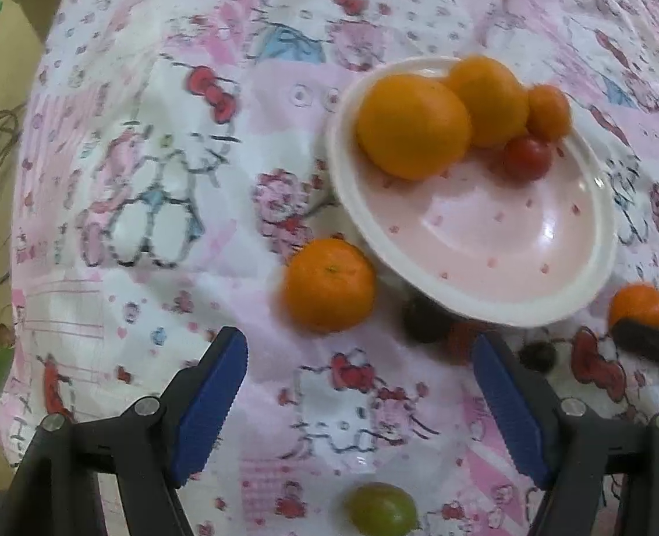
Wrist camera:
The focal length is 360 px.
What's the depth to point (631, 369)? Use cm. 17.4 centimeters
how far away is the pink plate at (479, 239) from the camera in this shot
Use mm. 200 millimeters
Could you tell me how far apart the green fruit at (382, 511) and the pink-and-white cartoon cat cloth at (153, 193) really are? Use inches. 7.5 inches
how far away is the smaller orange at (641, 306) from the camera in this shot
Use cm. 13.2 centimeters
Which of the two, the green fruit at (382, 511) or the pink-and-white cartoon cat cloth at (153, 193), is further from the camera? the pink-and-white cartoon cat cloth
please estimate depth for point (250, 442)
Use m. 0.152 meters
